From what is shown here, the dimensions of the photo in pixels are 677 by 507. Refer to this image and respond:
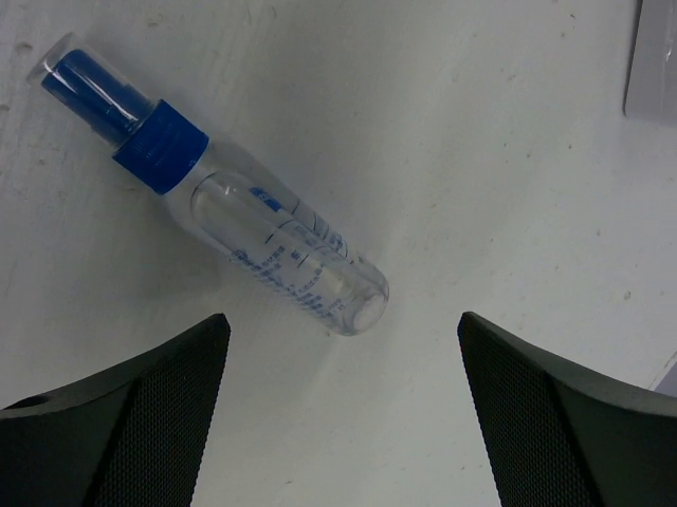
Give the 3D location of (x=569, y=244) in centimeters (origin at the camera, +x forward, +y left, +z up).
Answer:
(24.9, -13.4, 0.9)

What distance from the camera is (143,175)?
11.6cm

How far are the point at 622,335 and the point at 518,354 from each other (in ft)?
0.981

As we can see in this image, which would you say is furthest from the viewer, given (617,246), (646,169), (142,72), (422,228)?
(617,246)

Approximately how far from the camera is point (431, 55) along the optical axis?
159 millimetres

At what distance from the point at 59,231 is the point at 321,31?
0.108 m

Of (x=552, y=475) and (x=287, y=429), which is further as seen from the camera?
(x=287, y=429)

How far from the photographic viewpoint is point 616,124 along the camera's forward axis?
21.9cm

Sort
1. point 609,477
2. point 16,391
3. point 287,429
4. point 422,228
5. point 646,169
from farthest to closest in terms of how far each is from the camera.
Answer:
point 646,169
point 287,429
point 422,228
point 16,391
point 609,477

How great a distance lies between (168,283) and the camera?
6.14 inches

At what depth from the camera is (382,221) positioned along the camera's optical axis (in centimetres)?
18.4

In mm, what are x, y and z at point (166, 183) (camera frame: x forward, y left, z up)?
(117, 51, 22)

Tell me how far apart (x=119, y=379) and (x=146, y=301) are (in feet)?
0.252

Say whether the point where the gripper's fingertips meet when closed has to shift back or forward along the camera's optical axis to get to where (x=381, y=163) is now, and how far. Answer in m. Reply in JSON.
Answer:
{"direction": "forward", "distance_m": 0.021}

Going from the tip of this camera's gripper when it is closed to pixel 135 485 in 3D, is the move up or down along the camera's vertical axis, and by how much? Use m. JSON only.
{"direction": "down", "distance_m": 0.027}

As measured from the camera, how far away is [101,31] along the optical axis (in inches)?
4.53

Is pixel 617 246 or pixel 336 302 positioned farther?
pixel 617 246

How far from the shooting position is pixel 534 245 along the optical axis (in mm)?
235

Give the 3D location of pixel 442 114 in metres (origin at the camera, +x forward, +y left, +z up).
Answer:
(0.172, -0.040, 0.060)

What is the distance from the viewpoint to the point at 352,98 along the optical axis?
154 mm

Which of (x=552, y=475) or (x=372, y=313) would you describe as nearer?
(x=552, y=475)

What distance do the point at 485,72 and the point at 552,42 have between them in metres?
0.037

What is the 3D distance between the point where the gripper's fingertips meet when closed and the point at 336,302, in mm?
11

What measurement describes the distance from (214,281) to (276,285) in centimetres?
3.2

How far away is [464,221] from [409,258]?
3.4cm

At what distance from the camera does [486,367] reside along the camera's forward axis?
0.117m

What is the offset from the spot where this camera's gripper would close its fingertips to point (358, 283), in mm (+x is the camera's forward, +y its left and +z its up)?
(17, -6, 8)
